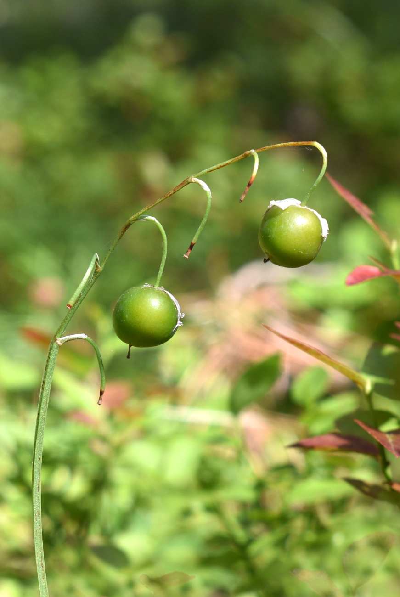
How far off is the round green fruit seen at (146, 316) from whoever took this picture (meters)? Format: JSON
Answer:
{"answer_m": 0.088}
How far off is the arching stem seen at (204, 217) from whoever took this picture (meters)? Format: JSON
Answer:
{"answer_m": 0.085}
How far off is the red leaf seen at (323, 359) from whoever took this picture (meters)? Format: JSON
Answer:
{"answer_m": 0.094}
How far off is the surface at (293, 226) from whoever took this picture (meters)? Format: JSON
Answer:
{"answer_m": 0.089}
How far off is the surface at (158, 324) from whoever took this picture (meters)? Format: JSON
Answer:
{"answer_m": 0.088}
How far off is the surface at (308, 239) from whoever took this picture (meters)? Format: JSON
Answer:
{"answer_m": 0.090}
